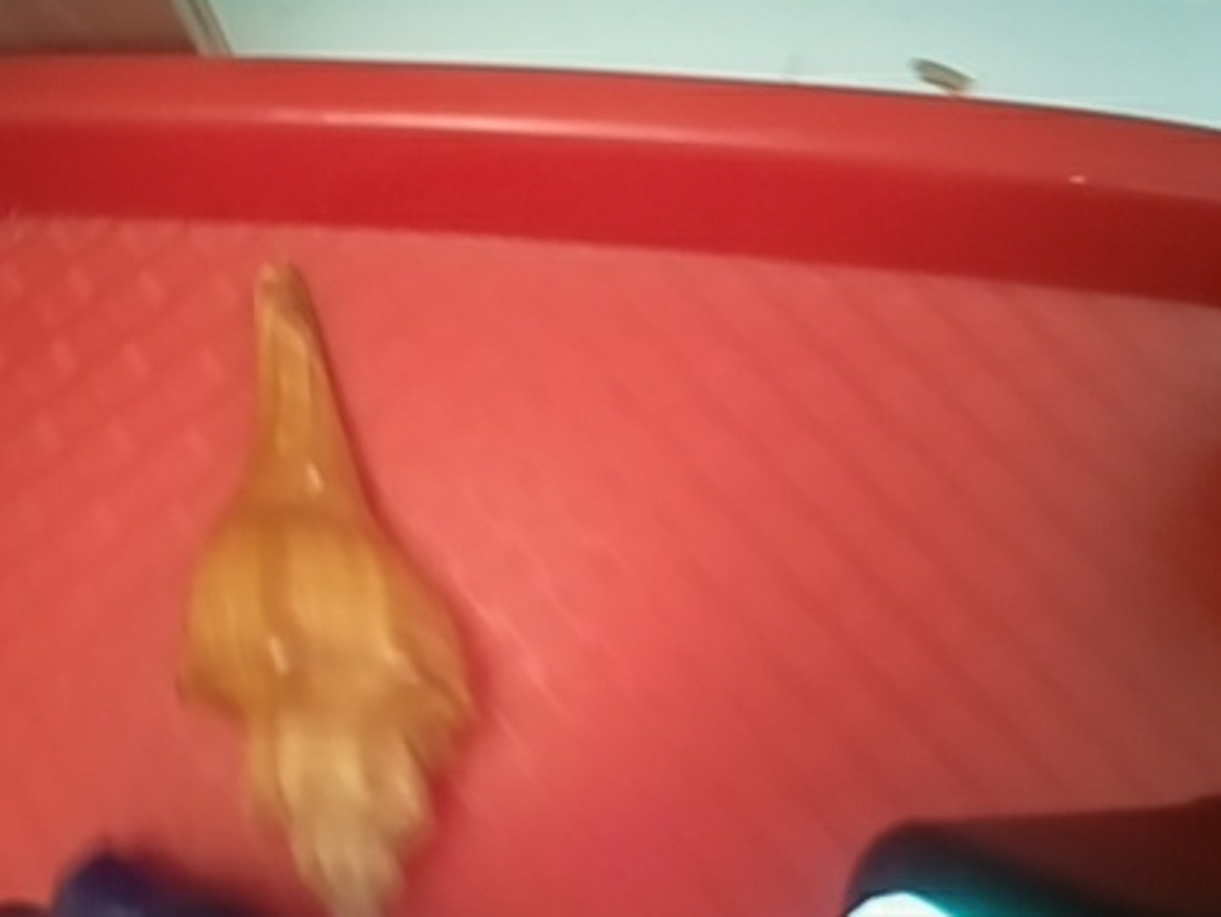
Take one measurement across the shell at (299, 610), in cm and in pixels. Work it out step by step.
True size ≈ 2.9 cm
Opposite edges: (183, 663), (407, 563)
Apparent size = sqrt((407 - 183)^2 + (663 - 563)^2) = 245 px
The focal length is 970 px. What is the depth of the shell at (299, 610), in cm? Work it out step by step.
Distance from the camera = focal length * true size / apparent size = 970 * 2.9 / 245 = 11.5 cm
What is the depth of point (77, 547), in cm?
12.8
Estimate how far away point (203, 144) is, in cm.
12.7
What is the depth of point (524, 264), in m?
0.130
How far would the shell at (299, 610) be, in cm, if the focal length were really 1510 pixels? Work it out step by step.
Distance from the camera = focal length * true size / apparent size = 1510 * 2.9 / 245 = 17.9 cm
